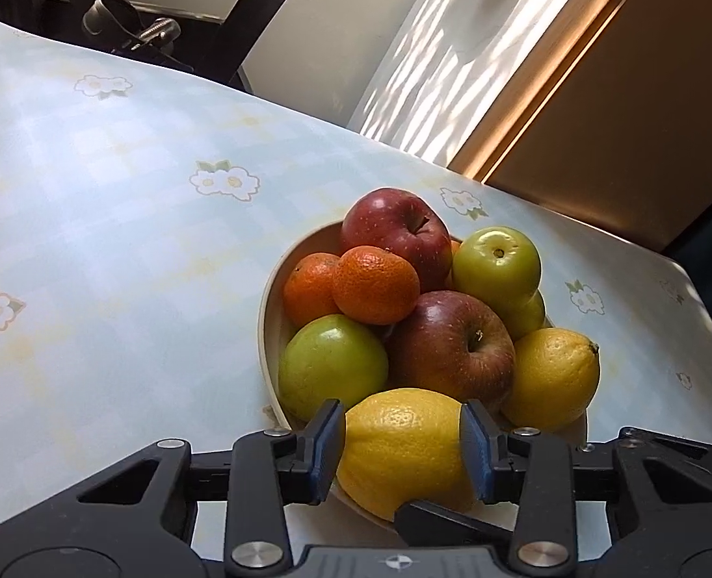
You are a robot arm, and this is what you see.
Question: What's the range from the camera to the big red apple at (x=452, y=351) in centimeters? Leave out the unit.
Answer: 20.2

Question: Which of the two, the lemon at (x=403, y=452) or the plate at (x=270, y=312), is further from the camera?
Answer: plate

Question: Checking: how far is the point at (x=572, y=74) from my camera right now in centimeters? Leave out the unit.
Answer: 38.2

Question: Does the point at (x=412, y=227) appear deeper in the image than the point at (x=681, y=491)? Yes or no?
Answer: yes

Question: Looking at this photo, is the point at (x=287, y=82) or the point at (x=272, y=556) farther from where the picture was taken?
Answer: point at (x=287, y=82)

